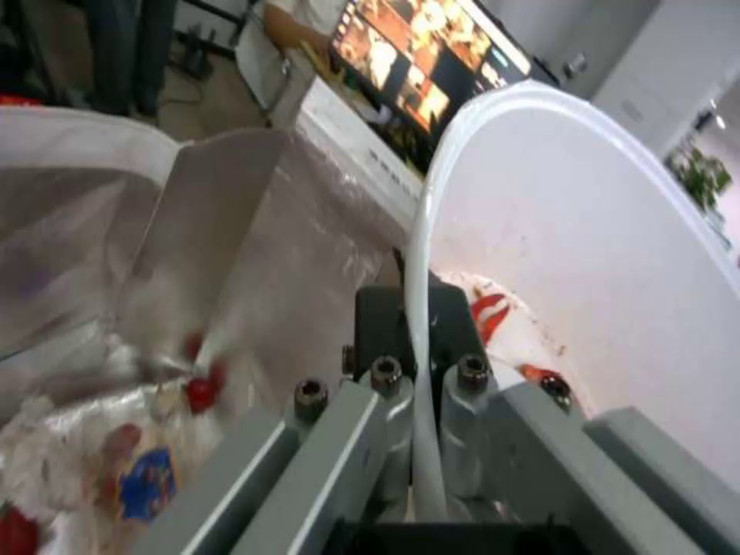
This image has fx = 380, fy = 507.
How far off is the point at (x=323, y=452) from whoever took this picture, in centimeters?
7.3 cm
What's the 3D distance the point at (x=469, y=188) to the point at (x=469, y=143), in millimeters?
26 mm
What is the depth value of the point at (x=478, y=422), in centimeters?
9.0 cm
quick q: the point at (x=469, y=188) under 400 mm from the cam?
yes
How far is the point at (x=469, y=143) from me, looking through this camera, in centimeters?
17.0 cm
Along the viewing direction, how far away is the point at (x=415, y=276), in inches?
4.8 in
